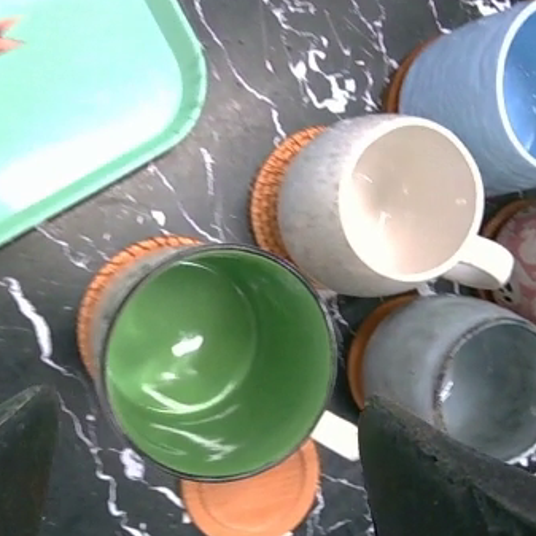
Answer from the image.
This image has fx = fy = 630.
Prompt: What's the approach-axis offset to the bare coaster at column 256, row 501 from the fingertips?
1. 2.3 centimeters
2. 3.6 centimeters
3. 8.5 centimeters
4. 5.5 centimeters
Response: 3

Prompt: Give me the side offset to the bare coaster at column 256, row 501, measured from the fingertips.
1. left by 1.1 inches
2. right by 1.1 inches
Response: 2

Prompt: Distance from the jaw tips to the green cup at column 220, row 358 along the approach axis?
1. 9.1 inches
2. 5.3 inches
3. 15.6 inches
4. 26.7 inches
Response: 2

